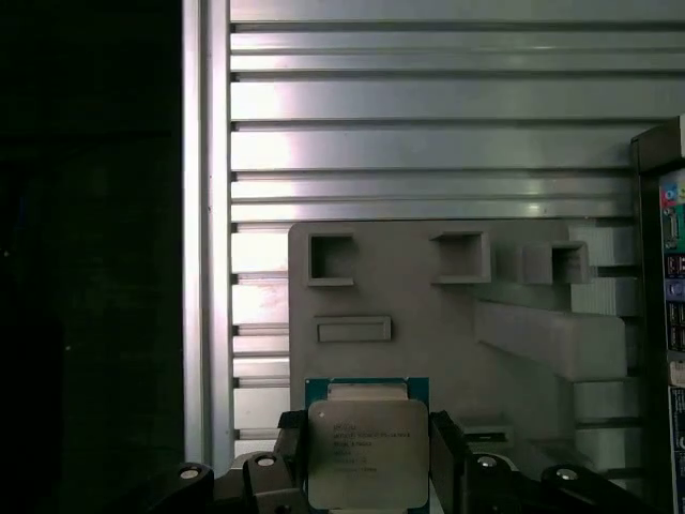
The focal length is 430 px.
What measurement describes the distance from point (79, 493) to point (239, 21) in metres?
1.280

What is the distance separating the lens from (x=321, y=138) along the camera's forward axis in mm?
335

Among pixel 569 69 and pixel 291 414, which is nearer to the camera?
pixel 291 414

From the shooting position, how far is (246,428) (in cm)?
32.7

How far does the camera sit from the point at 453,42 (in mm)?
340

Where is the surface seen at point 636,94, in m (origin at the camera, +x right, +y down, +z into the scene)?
(0.240, -0.135, 0.341)

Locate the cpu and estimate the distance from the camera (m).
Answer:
(366, 451), 0.147 m

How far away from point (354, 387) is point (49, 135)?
52.50 inches

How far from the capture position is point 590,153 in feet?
1.111

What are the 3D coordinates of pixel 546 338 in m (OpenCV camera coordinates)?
(0.100, 0.038, 0.205)

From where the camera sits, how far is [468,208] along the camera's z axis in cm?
33.6

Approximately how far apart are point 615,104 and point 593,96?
0.019 m

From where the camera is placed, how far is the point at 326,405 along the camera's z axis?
148 mm

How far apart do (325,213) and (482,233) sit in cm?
11.8

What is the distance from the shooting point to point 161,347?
1.143m

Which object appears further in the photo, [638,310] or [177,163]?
[177,163]

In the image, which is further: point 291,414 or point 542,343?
point 542,343

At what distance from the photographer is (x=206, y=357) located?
0.327 metres
